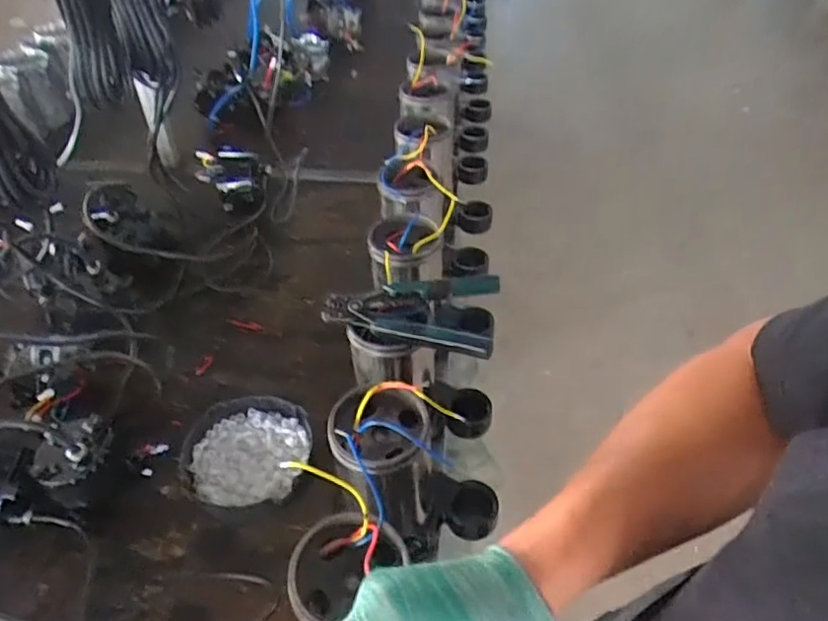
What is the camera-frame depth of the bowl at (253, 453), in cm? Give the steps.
Edges: (181, 452), (311, 452)
Physical size parallel to the image plane ≈ 15.2 cm
Size in pixels = 311 - 181 = 130 px
Focal length ≈ 600 px
Depth = focal length · physical size / size in pixels = 600 · 15.2 / 130 = 70.2 cm
